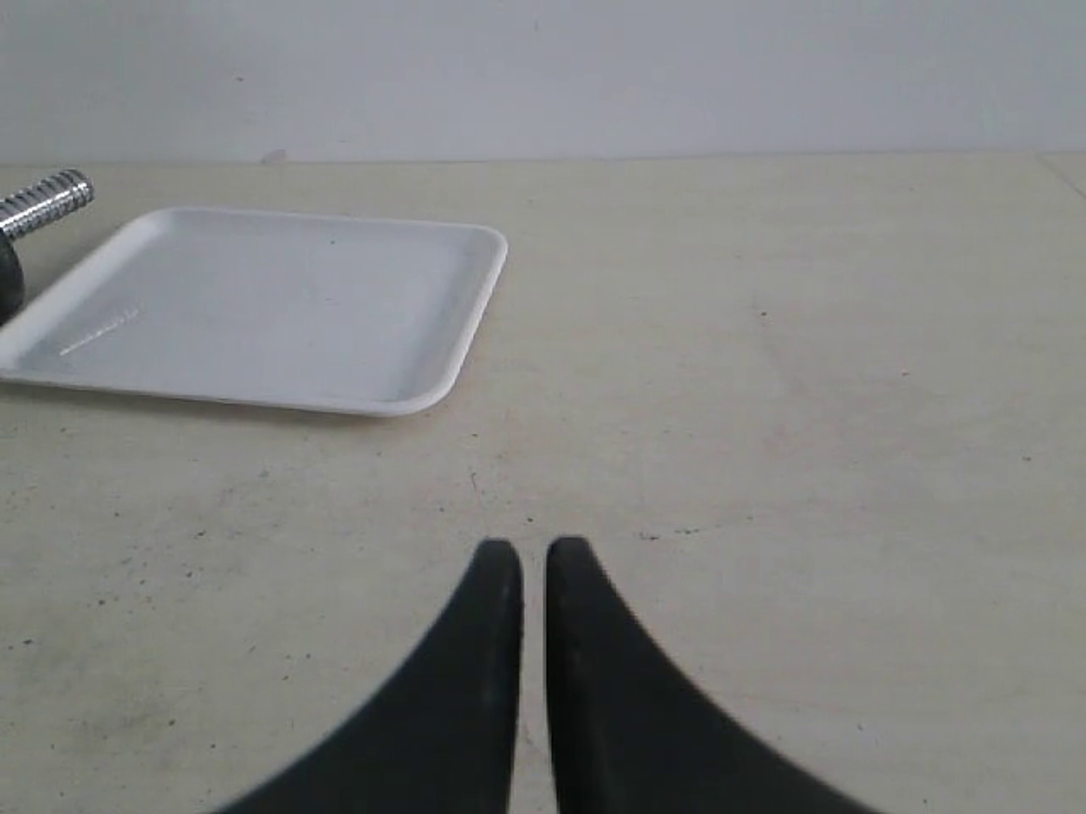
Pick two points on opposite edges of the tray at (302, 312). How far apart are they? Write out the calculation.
True span ~ 26.2 cm
Edge pixels: (42, 295), (477, 323)
Span in the image = sqrt((477 - 42)**2 + (323 - 295)**2) = 436 px
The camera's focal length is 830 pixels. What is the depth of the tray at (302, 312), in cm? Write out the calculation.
Depth = focal length * true span / span in the image = 830 * 26.2 / 436 = 49.9 cm
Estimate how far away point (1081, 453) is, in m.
0.382
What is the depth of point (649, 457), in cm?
38.6
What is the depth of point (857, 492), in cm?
36.5
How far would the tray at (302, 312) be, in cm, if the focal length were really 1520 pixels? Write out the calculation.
Depth = focal length * true span / span in the image = 1520 * 26.2 / 436 = 91.3 cm
